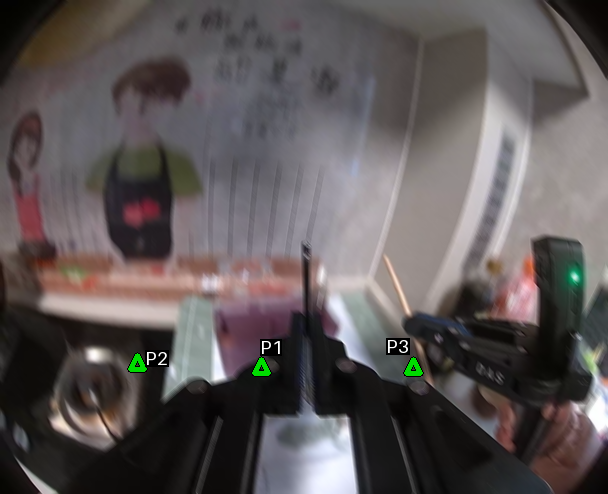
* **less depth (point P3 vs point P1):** Point P1.
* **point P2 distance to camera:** 29.6 centimeters.
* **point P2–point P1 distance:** 37.6 centimeters.
